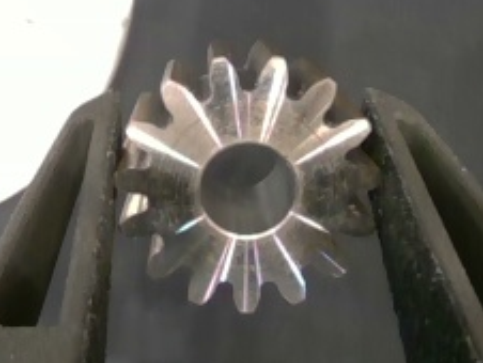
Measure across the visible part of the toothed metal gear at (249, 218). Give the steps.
Real size ≈ 3.9 cm
Endpoints: (242, 68), (254, 309)
Size in pixels = √((254 - 242)² + (309 - 68)²) = 241 px
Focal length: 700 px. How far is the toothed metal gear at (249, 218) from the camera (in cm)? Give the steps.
Distance = focal length × real size / size in pixels = 700 × 3.9 / 241 = 11.3 cm
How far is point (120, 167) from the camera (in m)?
0.109
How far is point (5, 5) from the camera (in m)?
0.172
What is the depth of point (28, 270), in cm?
8.7
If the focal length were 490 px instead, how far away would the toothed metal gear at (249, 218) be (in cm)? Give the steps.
Distance = focal length × real size / size in pixels = 490 × 3.9 / 241 = 7.9 cm
